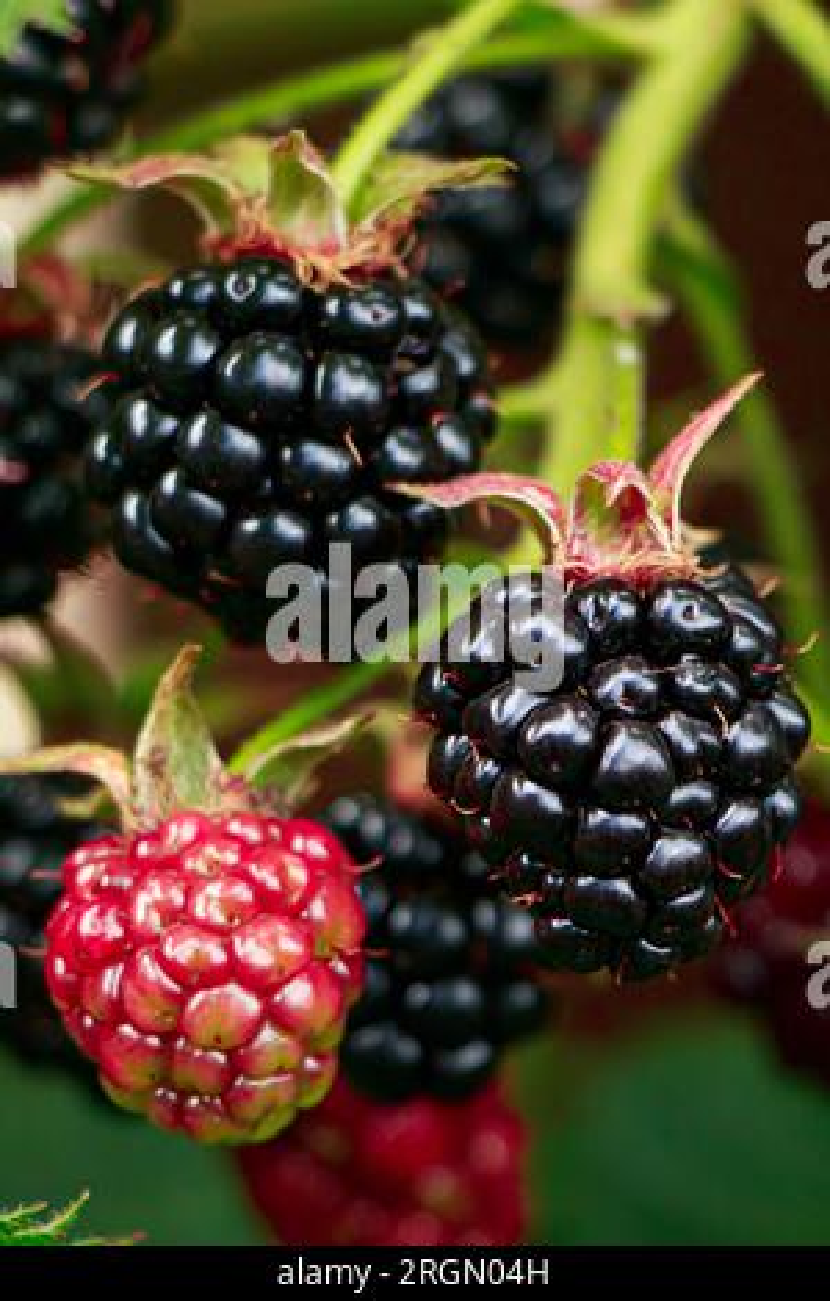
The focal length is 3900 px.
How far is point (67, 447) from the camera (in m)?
0.244
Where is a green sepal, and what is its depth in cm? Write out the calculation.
Location: (297, 197)
Edges: (70, 170), (502, 181)
Size in pixels = √((502 − 70)² + (181 − 170)²) = 432 px
True size ≈ 2.5 cm
Distance from the camera = focal length × true size ÷ size in pixels = 3900 × 2.5 ÷ 432 = 22.6 cm
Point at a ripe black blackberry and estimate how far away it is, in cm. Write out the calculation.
Location: (626, 745)
Edges: (621, 972), (632, 469)
Size in pixels = √((632 − 621)² + (972 − 469)²) = 503 px
True size ≈ 2.7 cm
Distance from the camera = focal length × true size ÷ size in pixels = 3900 × 2.7 ÷ 503 = 20.9 cm
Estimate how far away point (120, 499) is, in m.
0.222
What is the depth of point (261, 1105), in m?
0.216
